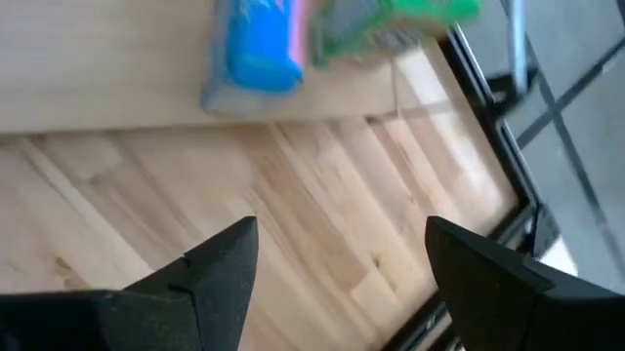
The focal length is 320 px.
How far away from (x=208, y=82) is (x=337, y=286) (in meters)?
0.247

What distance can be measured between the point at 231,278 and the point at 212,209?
0.242m

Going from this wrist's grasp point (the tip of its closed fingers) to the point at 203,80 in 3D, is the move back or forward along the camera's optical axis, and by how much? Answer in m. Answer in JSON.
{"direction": "forward", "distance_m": 0.145}

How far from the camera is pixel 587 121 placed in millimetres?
1847

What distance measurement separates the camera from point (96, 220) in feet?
0.882

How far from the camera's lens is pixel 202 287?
62 mm

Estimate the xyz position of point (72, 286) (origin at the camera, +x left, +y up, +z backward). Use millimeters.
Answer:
(206, -91, -264)

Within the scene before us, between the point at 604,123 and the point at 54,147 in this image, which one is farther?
the point at 604,123

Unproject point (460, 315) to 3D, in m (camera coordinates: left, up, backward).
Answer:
(-0.038, -0.037, -0.086)

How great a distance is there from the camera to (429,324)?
15.31 inches

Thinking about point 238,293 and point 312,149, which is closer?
point 238,293

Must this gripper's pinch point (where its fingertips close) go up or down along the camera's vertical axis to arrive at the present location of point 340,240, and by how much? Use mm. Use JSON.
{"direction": "down", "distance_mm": 51}

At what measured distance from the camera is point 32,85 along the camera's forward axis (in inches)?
8.45

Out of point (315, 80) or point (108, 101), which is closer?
point (108, 101)

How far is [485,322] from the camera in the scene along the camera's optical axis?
0.245ft

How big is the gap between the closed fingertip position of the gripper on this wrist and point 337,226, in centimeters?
24.5

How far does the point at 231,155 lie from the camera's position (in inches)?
12.08

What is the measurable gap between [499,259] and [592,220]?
2.446 m

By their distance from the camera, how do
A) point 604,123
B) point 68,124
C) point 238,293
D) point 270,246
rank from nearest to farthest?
point 238,293, point 68,124, point 270,246, point 604,123

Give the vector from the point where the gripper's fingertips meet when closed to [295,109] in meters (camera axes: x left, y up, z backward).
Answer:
(0.031, 0.079, -0.175)

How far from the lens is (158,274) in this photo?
66mm

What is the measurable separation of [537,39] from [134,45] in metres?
2.031

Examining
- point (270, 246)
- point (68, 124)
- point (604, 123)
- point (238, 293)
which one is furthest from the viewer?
point (604, 123)

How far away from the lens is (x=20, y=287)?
25.1 centimetres

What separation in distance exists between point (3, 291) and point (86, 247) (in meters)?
0.061

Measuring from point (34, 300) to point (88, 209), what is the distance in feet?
0.921

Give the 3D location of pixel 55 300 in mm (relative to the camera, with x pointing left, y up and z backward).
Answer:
(31, -14, -37)
